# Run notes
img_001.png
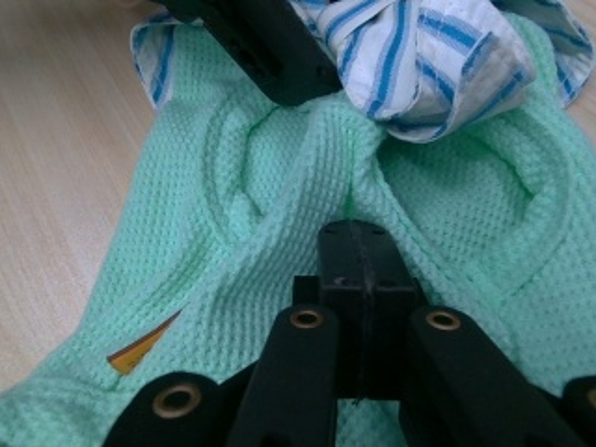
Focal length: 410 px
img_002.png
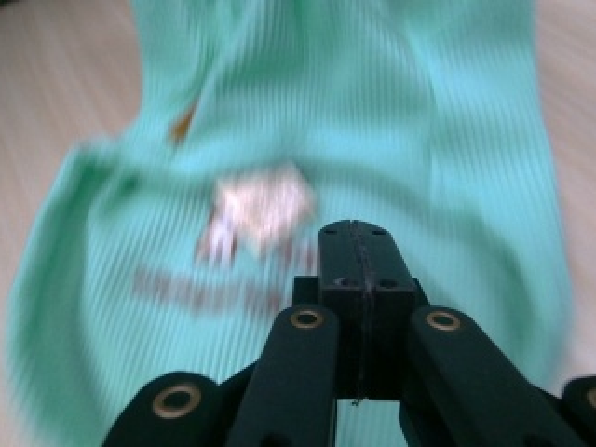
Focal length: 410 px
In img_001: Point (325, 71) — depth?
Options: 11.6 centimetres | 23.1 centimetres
11.6 centimetres
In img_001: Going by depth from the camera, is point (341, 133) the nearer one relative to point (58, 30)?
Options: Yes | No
Yes
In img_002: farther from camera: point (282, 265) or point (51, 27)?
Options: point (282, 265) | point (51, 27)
point (51, 27)
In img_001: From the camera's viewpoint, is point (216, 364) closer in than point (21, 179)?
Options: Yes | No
Yes
